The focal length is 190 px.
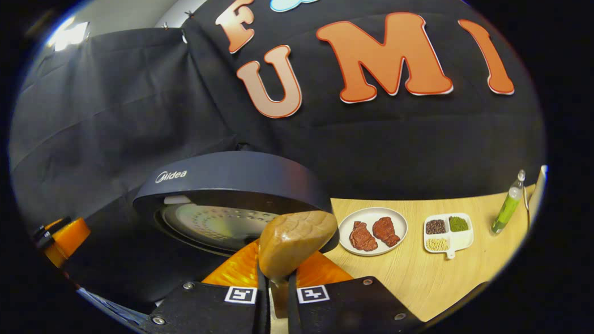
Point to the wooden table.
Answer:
(420, 283)

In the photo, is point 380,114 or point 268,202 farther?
point 380,114

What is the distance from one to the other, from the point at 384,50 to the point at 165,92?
106.2 cm

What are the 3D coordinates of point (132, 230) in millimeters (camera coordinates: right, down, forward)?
(-706, 345, 508)

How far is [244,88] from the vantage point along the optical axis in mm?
746

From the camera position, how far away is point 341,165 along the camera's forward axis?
69.1 cm

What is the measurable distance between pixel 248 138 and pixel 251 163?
0.865 meters

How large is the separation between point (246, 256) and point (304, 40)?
0.673 meters

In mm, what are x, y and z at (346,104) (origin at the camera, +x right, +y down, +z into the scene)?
(166, -227, 549)

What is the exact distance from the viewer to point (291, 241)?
0.082 metres

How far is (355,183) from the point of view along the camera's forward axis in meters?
0.694

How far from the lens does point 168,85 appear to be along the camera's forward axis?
0.749 meters

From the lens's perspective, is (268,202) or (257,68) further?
(257,68)

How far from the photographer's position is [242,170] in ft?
0.341

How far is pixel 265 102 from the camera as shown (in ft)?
2.359

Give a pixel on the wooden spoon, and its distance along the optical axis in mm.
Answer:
(297, 242), 82 mm

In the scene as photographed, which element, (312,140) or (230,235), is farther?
(312,140)

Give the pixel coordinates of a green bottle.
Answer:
[508,209]

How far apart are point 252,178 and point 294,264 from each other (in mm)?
61

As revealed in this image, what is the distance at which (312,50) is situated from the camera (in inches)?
19.34
